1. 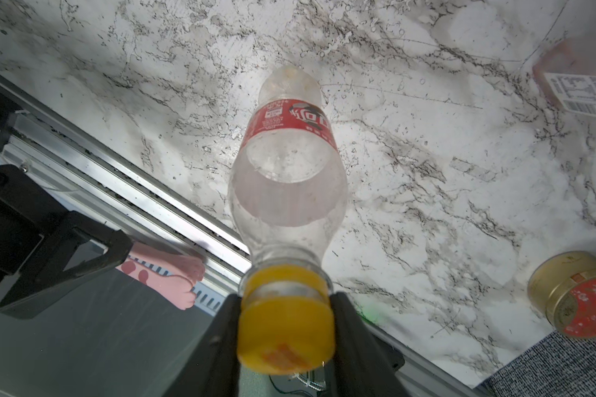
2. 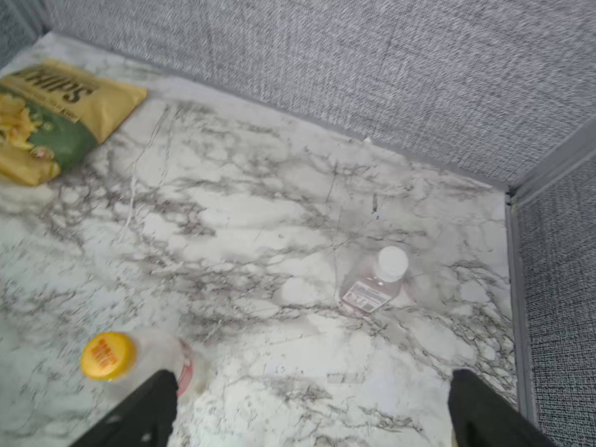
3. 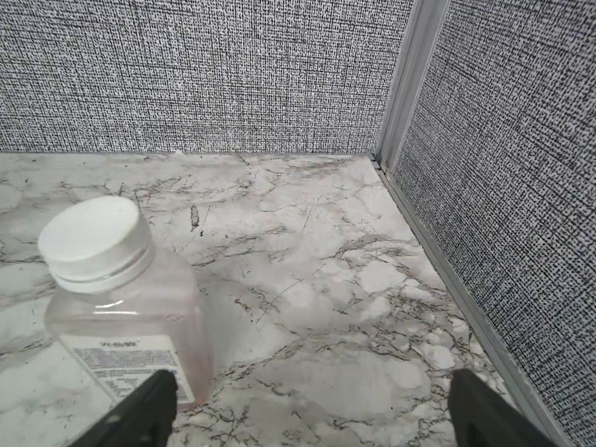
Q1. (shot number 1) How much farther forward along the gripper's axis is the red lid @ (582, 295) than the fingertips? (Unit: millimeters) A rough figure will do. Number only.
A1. 156

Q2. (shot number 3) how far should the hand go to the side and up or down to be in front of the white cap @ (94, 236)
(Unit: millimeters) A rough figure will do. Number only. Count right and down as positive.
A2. (-97, -30)

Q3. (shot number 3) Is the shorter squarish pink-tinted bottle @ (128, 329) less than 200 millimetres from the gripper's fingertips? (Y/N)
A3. Y

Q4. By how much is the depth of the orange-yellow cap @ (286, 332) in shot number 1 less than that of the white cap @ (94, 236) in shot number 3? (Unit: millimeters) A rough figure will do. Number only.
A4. 52

